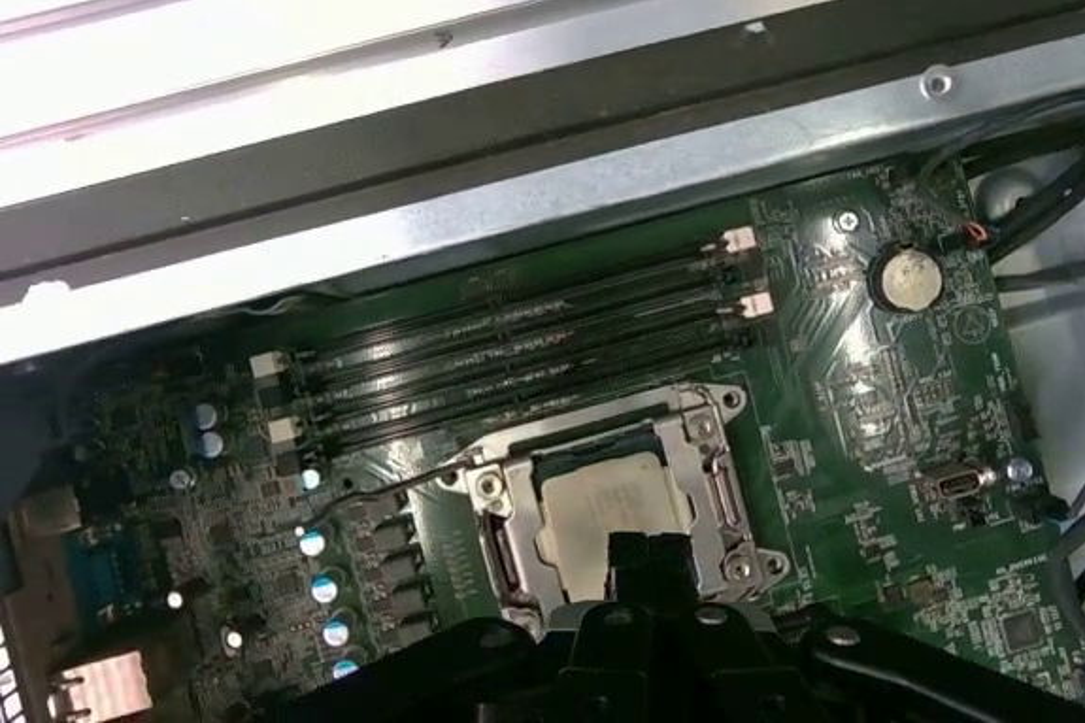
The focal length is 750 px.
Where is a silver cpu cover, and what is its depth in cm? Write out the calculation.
Location: (634, 463)
Edges: (484, 549), (738, 484)
Size in pixels = sqrt((738 - 484)^2 + (549 - 484)^2) = 262 px
True size ≈ 8.2 cm
Depth = focal length * true size / size in pixels = 750 * 8.2 / 262 = 23.5 cm
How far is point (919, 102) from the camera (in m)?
0.097
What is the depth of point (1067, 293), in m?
0.265
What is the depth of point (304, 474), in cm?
22.9
